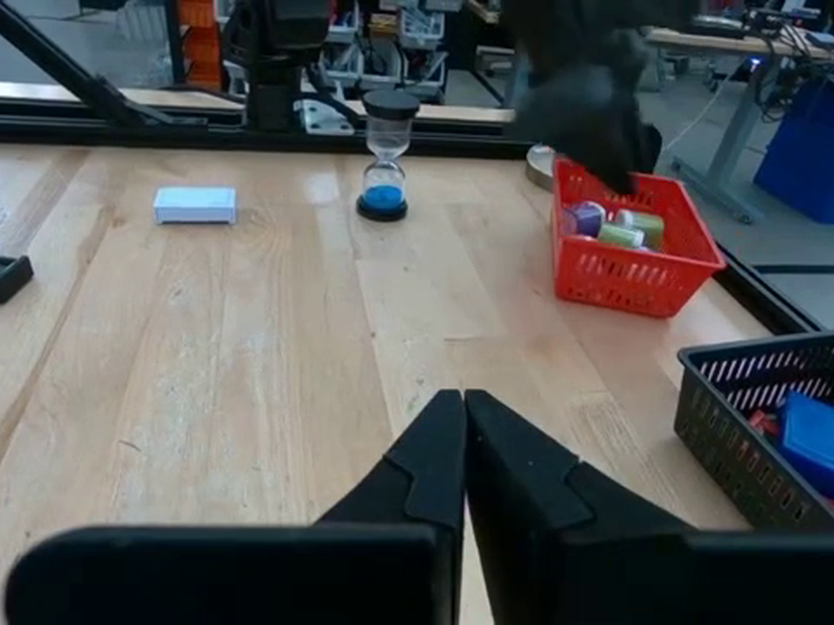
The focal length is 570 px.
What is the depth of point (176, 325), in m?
0.352
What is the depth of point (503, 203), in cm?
54.5
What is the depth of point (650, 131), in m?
0.653
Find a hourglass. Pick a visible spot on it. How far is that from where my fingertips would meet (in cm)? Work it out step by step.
Where the fingertips would meet: at (459, 411), depth ≈ 10.9 cm
Hourglass: at (390, 105), depth ≈ 44.2 cm
Forward = object depth - fingertip depth = 44.2 - 10.9 = 33.3 cm
Right of the fingertips ≈ -2.2 cm
Down from the fingertips ≈ -18.4 cm
Total distance = √(forward² + right² + down²) = √(33.3² + (-2.2)² + (-18.4)²) = 38.1 cm
